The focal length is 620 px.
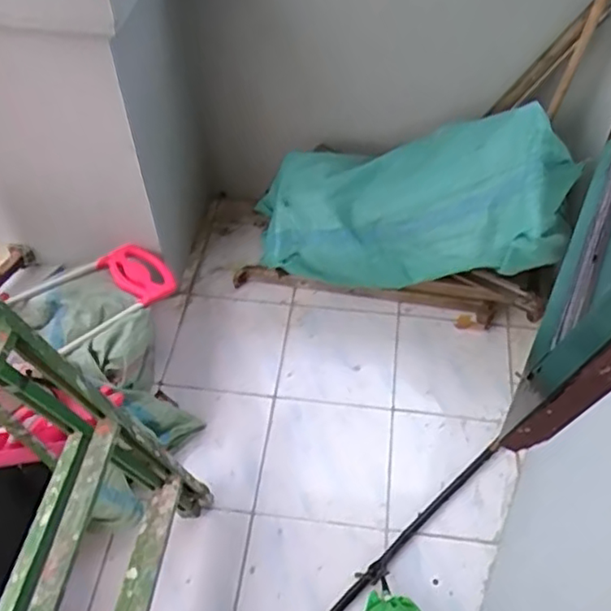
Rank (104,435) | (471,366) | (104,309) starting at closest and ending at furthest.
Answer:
(104,435)
(104,309)
(471,366)

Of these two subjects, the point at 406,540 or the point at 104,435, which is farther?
the point at 406,540

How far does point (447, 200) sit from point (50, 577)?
1081 millimetres

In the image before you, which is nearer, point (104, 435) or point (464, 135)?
point (104, 435)

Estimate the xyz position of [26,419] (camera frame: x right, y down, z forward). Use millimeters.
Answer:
(-475, 194, 1051)

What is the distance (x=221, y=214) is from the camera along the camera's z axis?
1955 millimetres

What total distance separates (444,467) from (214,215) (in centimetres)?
98.6

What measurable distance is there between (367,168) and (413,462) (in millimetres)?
723

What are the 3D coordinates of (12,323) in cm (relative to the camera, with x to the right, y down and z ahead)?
(-34.8, 2.2, 73.3)

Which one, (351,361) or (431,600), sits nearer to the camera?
(431,600)

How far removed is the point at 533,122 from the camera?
4.159ft

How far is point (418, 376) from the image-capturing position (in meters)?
1.592

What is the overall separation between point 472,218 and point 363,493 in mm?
676

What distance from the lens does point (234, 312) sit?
1.698m

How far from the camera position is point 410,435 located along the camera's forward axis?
1.509 metres

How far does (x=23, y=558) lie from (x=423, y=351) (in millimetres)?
1059

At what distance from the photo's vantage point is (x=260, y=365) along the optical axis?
5.309 ft

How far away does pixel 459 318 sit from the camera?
5.516 ft

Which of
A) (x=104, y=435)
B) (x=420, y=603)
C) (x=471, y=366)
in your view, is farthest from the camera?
(x=471, y=366)

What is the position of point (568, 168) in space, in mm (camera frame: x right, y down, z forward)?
(542, -283, 1273)

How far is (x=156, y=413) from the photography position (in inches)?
55.14

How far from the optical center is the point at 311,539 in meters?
1.373

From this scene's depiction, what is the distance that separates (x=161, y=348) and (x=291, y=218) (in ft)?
1.620
